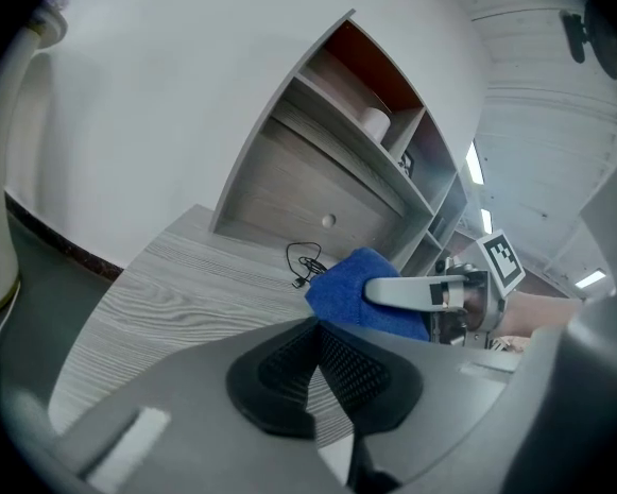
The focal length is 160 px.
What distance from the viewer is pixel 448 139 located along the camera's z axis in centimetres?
53.8

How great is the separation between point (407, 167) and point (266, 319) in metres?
0.649

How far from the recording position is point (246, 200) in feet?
1.340

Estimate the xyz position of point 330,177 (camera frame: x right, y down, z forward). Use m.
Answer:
(0.067, -0.211, 0.458)

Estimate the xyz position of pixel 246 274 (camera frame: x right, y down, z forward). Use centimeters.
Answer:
(-9.6, 4.3, 24.0)

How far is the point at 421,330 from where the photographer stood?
12.7 cm

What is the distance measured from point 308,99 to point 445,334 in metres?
0.453

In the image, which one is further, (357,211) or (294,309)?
(357,211)

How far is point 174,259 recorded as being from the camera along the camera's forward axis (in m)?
0.177

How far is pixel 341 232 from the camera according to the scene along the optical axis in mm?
566

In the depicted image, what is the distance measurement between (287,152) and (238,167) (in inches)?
7.35

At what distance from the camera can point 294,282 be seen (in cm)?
28.6

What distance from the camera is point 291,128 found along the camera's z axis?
34.5cm

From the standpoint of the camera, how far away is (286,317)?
20.3 cm

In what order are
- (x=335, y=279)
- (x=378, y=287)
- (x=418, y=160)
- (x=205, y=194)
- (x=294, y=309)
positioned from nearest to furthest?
(x=378, y=287) < (x=335, y=279) < (x=294, y=309) < (x=205, y=194) < (x=418, y=160)

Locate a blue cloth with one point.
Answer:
(349, 284)

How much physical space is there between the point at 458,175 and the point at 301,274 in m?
0.722

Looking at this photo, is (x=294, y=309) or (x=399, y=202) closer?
(x=294, y=309)
